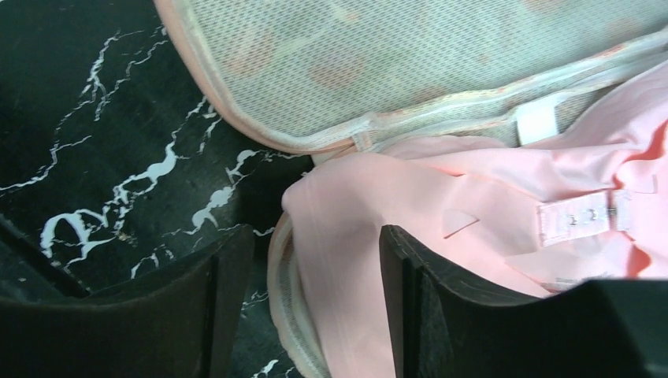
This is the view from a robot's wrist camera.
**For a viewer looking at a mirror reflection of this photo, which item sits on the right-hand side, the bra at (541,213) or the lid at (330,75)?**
the lid

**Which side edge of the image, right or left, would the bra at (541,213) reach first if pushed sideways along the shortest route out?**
right

